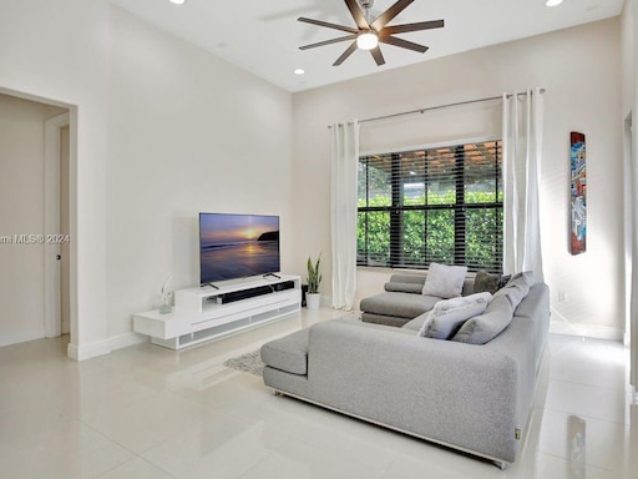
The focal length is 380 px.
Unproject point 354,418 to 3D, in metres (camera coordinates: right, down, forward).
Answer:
(0.23, 1.15, 2.45)

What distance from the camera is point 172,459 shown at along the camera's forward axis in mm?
2003

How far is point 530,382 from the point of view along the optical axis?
2.30 meters

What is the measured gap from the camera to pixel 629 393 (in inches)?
112

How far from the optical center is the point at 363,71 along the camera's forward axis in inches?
218

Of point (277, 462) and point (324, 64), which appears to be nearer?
point (277, 462)

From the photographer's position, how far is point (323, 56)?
502 centimetres

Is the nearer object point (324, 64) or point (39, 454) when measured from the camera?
point (39, 454)

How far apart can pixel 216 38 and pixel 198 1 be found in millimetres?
731

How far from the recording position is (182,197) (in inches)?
180

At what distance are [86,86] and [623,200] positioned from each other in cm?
555

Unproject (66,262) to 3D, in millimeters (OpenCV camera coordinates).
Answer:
(-3024, 276, 4521)

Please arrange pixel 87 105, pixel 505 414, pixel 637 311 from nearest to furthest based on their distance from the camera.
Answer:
pixel 505 414
pixel 637 311
pixel 87 105

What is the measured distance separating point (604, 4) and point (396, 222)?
3236 mm

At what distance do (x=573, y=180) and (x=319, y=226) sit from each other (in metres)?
3.44

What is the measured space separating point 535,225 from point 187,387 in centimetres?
403

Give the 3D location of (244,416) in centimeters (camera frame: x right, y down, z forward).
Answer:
(-49, 115, 248)

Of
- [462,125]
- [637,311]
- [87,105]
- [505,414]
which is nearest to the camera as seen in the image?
[505,414]

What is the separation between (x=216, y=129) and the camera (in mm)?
5027

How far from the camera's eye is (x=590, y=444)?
2184 mm

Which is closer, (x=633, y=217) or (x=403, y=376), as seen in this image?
(x=403, y=376)

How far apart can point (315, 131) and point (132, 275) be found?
142 inches

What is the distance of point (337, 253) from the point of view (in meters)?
5.80
